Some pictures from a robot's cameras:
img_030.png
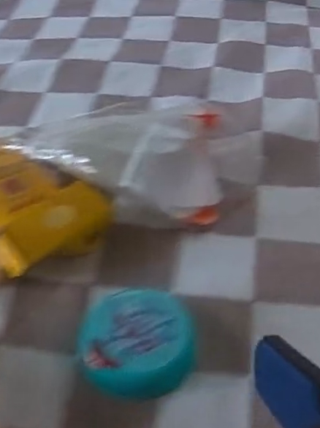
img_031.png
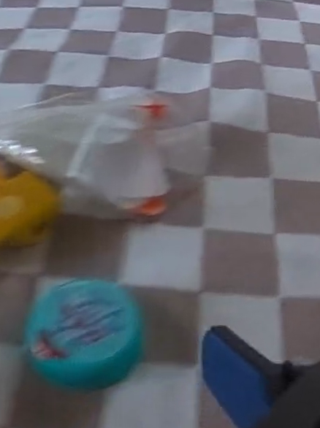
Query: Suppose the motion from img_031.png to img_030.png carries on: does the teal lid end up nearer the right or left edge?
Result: right
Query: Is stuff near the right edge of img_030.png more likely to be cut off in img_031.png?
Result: no
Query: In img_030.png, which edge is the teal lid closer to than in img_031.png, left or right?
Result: right
